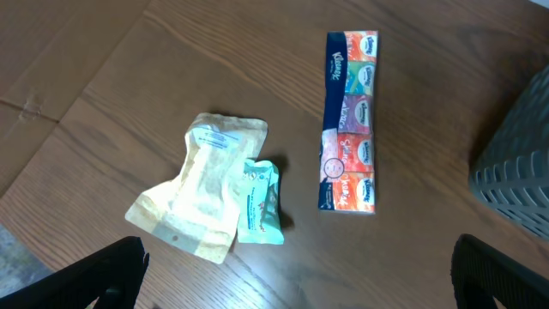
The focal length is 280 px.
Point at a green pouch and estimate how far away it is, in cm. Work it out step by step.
Position in the image: (260, 231)
Opposite edges: (260, 161), (260, 243)
Apparent size = 243 - 161 = 82 px
Physical size ~ 11.7 cm
Depth = focal length * physical size / apparent size = 280 * 11.7 / 82 = 40.0 cm
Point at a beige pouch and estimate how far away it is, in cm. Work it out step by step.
Position in the image: (185, 210)
Opposite edges: (171, 243), (230, 116)
Apparent size = sqrt((230 - 171)**2 + (243 - 116)**2) = 140 px
Physical size ~ 21.2 cm
Depth = focal length * physical size / apparent size = 280 * 21.2 / 140 = 42.4 cm
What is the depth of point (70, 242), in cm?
46.8
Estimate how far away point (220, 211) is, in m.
0.431
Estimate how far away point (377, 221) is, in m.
0.415
